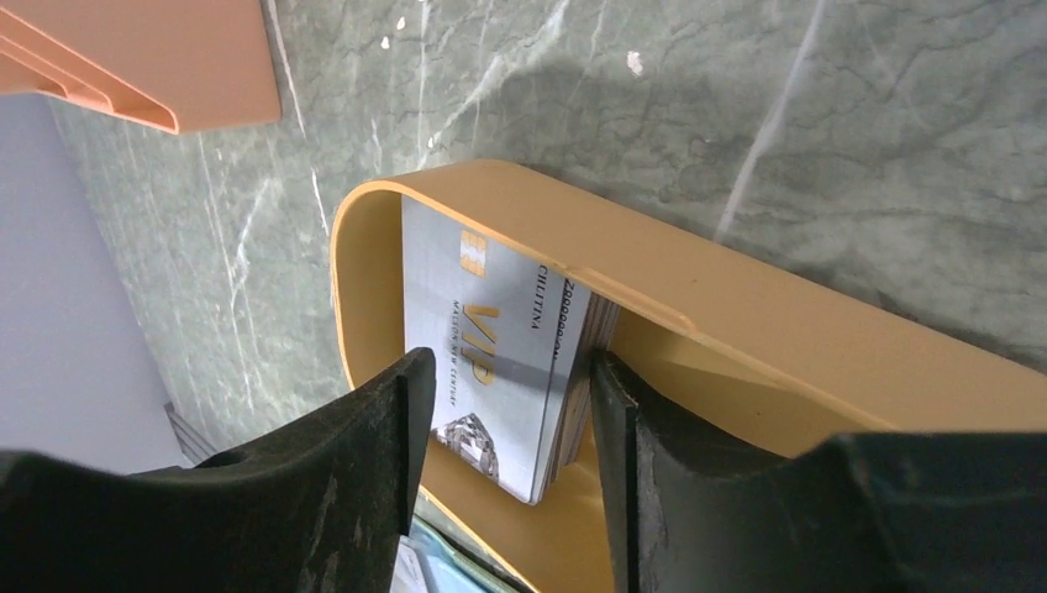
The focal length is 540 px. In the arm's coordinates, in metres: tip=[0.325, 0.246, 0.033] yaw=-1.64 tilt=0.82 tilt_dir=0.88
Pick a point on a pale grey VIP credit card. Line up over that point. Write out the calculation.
Pale grey VIP credit card: at (482, 293)
Where the gripper would land: (512, 361)
Gap right in the image ≈ -0.004 m
Gap up in the image ≈ 0.022 m
Image right, in the arm's axes = (cos(yaw), sin(yaw)) = (cos(-1.64), sin(-1.64)) = (-0.069, -0.998)
Image up, in the arm's axes = (-sin(yaw), cos(yaw)) = (0.998, -0.069)
Move = gap right · image right + gap up · image up = -0.004 · (-0.069, -0.998) + 0.022 · (0.998, -0.069) = (0.022, 0.002) m
Target = tip + move = (0.325, 0.246) + (0.022, 0.002) = (0.347, 0.248) m
Length of the move = √(0.022² + 0.002²) = 0.022 m
Already lined up (within 0.02 m)? 0.022 ≥ 0.02, so no
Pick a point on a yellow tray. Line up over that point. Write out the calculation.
Yellow tray: at (787, 361)
Where the gripper would land: (512, 361)
Gap right in the image ≈ 0.072 m
Gap up in the image ≈ 0.034 m
Image right, in the arm's axes = (cos(yaw), sin(yaw)) = (cos(-1.64), sin(-1.64)) = (-0.069, -0.998)
Image up, in the arm's axes = (-sin(yaw), cos(yaw)) = (0.998, -0.069)
Move = gap right · image right + gap up · image up = 0.072 · (-0.069, -0.998) + 0.034 · (0.998, -0.069) = (0.029, -0.074) m
Target = tip + move = (0.325, 0.246) + (0.029, -0.074) = (0.354, 0.172) m
Length of the move = √(0.029² + (-0.074)²) = 0.079 m
Already lined up (within 0.02 m)? 0.079 ≥ 0.02, so no
